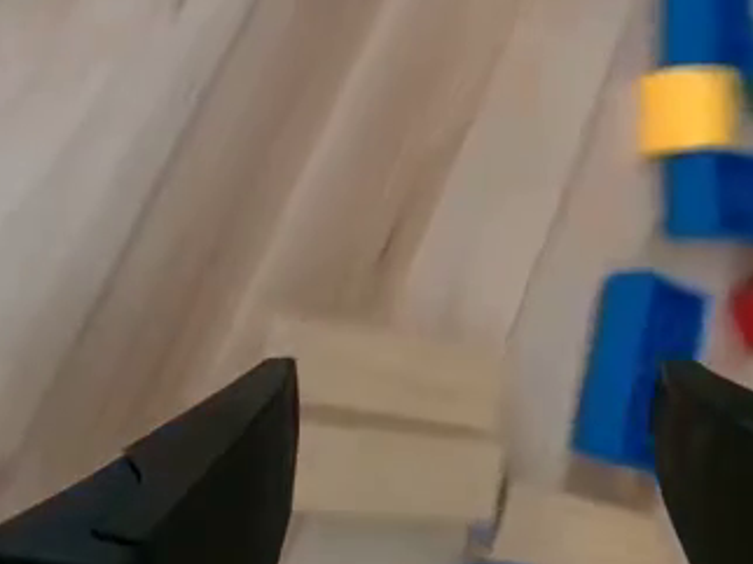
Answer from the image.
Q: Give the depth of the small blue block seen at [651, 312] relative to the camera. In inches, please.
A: 9.9 in.
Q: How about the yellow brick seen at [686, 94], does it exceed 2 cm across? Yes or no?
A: Yes.
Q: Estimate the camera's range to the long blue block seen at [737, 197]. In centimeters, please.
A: 27.6 cm.
